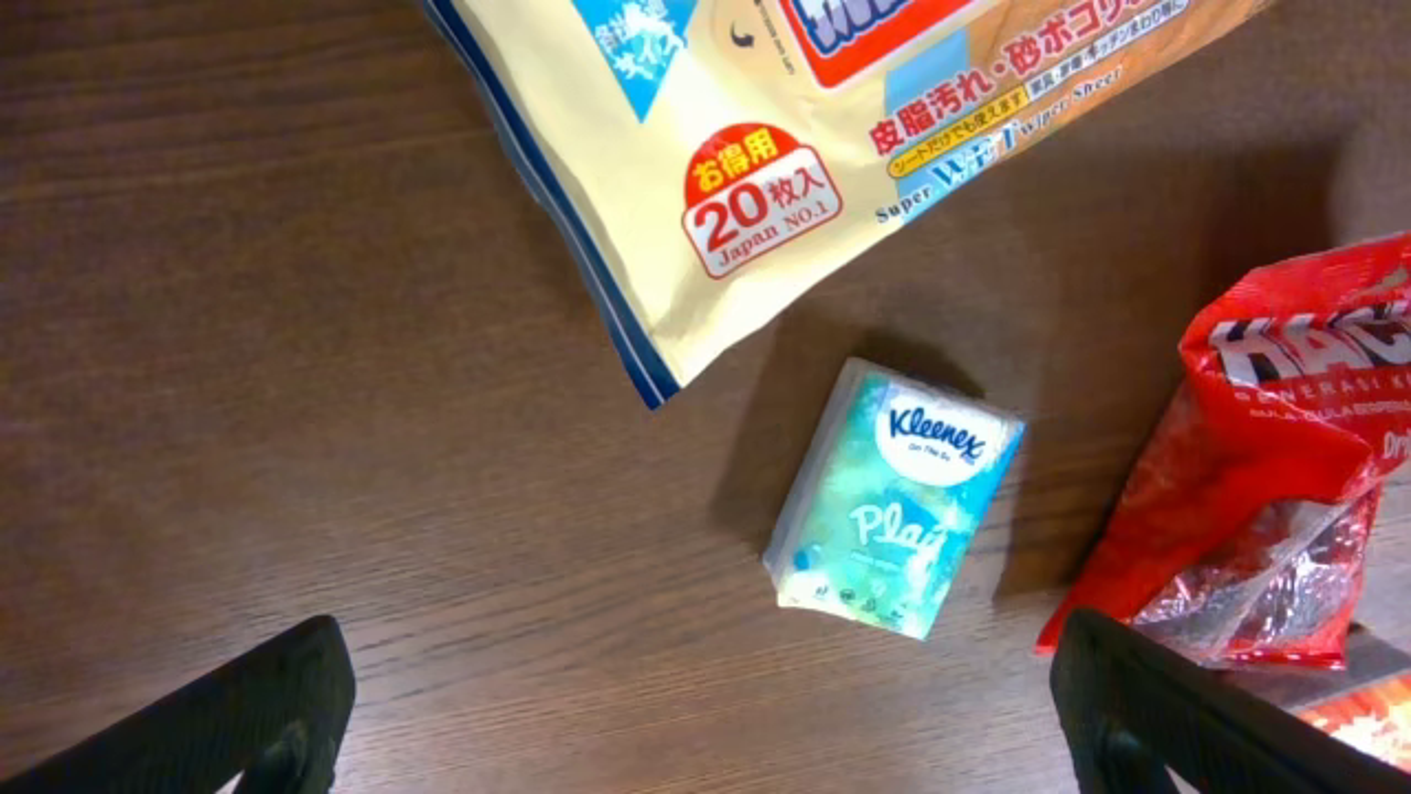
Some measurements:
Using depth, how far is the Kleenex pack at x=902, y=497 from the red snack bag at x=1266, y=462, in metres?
0.099 metres
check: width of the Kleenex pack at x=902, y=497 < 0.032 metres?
no
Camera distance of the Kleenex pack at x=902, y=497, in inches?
8.1 inches
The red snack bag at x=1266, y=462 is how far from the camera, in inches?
7.7 inches
